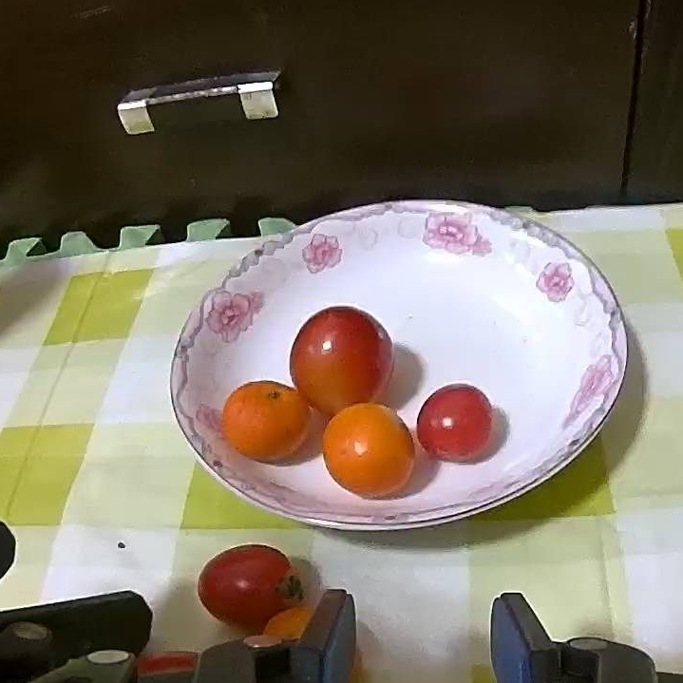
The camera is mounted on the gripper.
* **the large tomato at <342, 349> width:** 4.0 cm
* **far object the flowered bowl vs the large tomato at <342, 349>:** the flowered bowl
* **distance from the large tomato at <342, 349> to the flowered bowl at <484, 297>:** 8.9 cm
